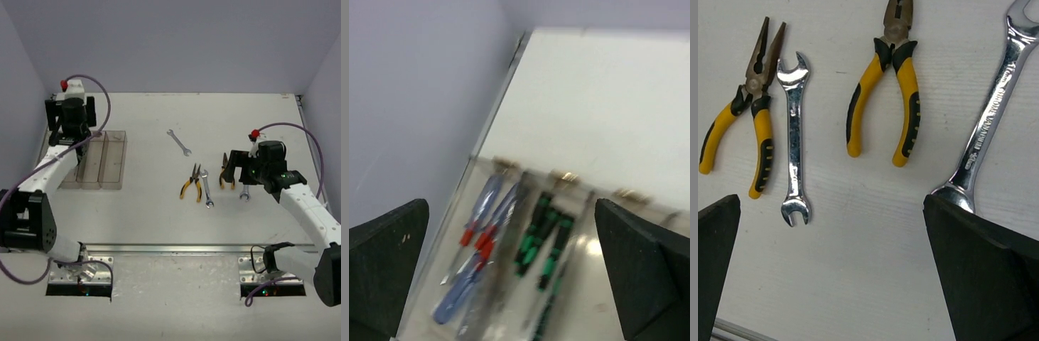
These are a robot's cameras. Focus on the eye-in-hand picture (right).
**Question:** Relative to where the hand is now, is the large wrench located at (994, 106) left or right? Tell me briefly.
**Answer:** Going by the photo, right.

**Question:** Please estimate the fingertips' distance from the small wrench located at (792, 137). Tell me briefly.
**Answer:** About 140mm from the small wrench located at (792, 137).

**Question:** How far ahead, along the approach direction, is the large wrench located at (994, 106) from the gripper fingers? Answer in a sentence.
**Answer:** The large wrench located at (994, 106) is 94mm ahead.

